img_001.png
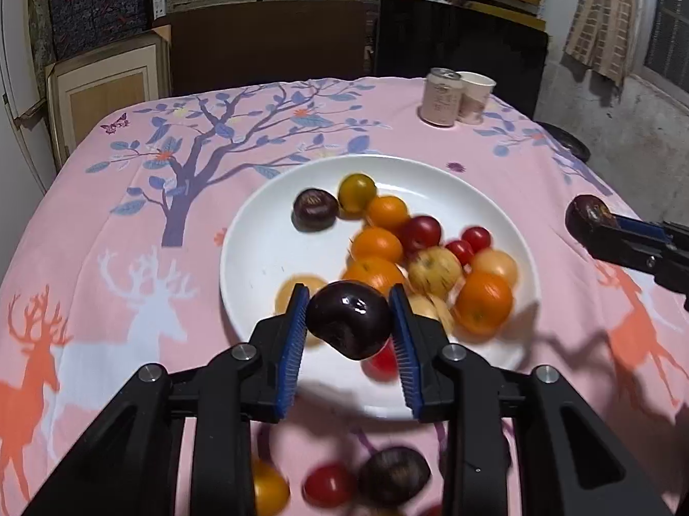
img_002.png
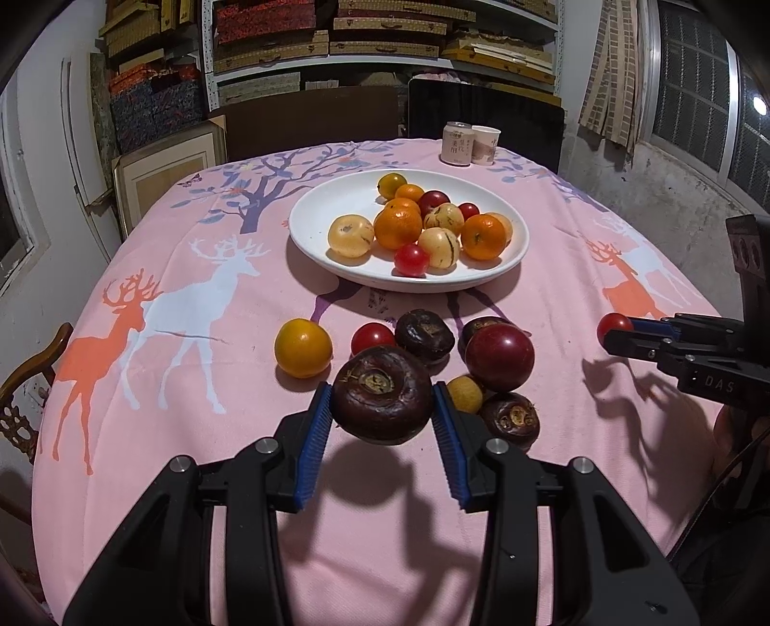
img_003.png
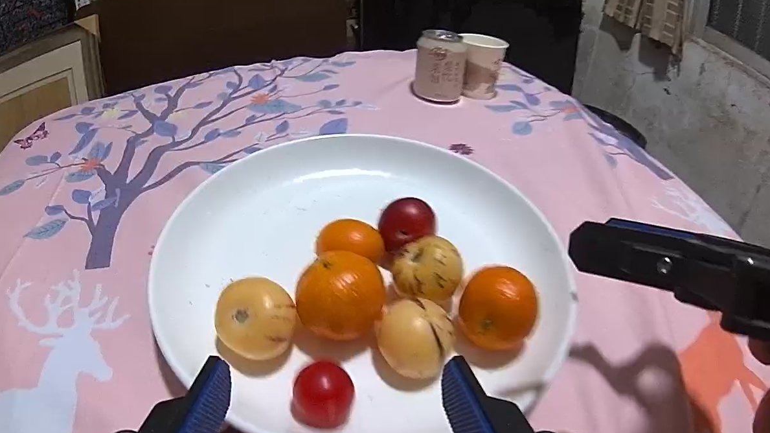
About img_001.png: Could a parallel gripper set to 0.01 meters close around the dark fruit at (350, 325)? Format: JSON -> {"value": false}
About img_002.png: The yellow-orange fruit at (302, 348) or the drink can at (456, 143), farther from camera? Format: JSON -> {"value": "drink can"}
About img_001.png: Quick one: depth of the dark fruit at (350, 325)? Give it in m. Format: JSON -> {"value_m": 0.103}
